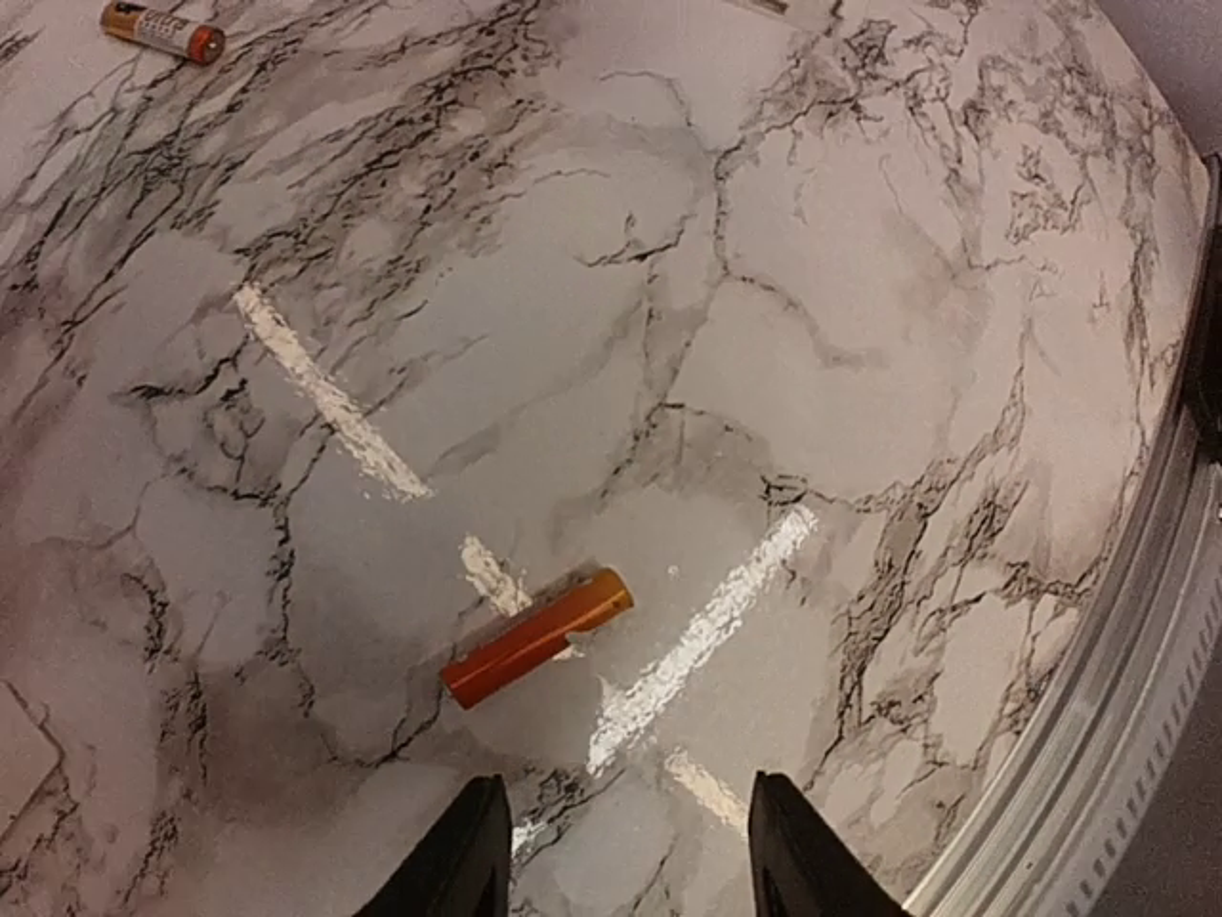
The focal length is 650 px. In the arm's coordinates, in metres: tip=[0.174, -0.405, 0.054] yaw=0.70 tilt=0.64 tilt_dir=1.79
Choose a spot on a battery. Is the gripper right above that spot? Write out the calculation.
Battery: at (587, 606)
Spot straight below the gripper: (565, 737)
Gap right in the image ~ 0.003 m
Gap up in the image ~ 0.030 m
Image right, in the arm's axes = (cos(yaw), sin(yaw)) = (cos(0.70), sin(0.70)) = (0.765, 0.644)
Image up, in the arm's axes = (-sin(yaw), cos(yaw)) = (-0.644, 0.765)
Move = gap right * image right + gap up * image up = 0.003 * (0.765, 0.644) + 0.030 * (-0.644, 0.765) = (-0.017, 0.025) m
New position = tip + move = (0.174, -0.405) + (-0.017, 0.025) = (0.157, -0.380) m
Length of the move = sqrt((-0.017)**2 + 0.025**2) = 0.030 m
Lined up (within 0.02 m)? 0.030 >= 0.02, so no
